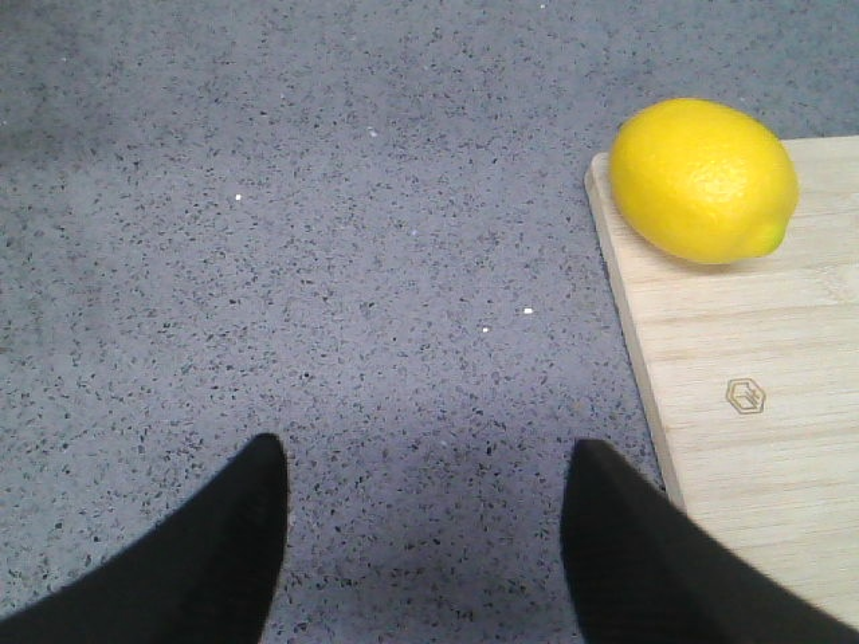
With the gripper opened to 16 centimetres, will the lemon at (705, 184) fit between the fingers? yep
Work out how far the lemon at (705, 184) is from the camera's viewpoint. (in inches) ~10.8 inches
